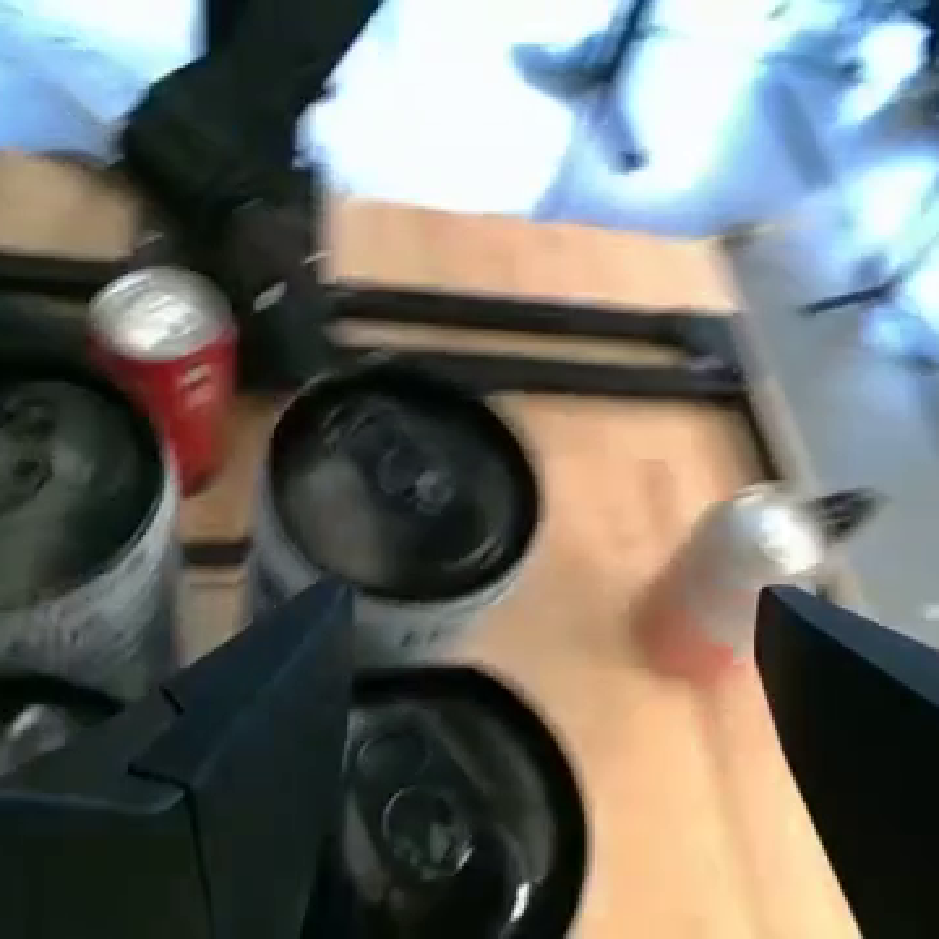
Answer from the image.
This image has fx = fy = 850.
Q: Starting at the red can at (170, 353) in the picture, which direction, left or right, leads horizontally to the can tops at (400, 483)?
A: Right
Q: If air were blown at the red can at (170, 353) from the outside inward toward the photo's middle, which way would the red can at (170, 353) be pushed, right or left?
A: Right
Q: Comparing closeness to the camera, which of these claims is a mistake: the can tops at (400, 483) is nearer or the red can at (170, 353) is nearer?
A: The red can is nearer
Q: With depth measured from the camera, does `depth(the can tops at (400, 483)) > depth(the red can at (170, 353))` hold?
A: No
